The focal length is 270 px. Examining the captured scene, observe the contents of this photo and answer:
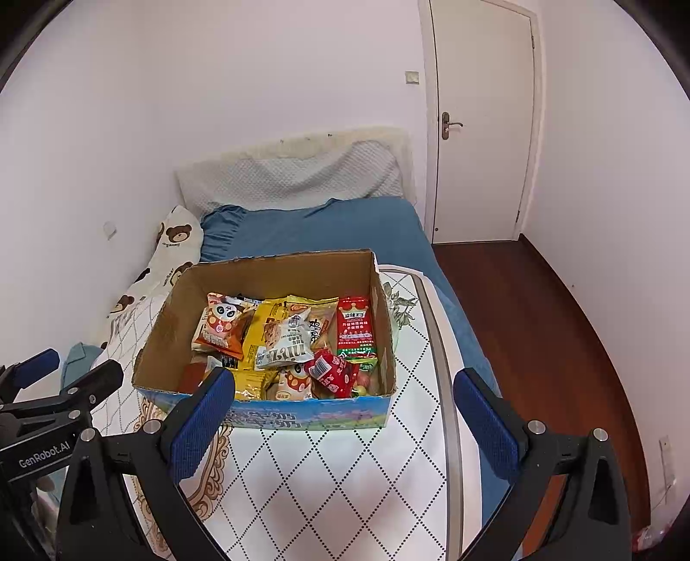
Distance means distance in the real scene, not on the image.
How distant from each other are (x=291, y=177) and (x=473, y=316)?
1.329 metres

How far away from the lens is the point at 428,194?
1646mm

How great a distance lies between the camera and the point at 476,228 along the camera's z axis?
182.5 centimetres

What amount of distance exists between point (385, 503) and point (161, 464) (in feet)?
0.962

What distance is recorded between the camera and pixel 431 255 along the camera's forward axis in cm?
112.0

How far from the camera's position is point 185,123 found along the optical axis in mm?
1187

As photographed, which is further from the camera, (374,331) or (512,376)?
(512,376)

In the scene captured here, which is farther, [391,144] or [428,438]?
[391,144]

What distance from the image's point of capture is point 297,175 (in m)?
1.451

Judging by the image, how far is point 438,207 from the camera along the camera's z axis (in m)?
1.716

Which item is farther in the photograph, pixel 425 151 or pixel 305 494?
pixel 425 151

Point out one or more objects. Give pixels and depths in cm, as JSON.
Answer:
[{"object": "blue bed", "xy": [328, 229], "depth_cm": 132.9}, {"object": "panda packet", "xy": [220, 326], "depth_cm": 34.4}, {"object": "small red packet", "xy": [330, 373], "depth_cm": 29.5}, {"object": "board", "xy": [345, 475], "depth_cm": 26.5}, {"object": "shut door", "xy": [483, 121], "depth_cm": 124.1}, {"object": "bear-print pillow", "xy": [173, 242], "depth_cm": 120.7}]

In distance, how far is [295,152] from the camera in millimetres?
1381

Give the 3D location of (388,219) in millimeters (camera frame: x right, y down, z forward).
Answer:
(236, -377, 1344)

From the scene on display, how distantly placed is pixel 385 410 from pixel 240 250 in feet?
3.990

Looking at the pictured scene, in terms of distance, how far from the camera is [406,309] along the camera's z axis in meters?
0.447

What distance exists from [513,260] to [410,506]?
196.3 cm

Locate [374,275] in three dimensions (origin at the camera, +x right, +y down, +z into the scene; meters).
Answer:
(0.048, -0.025, 0.403)
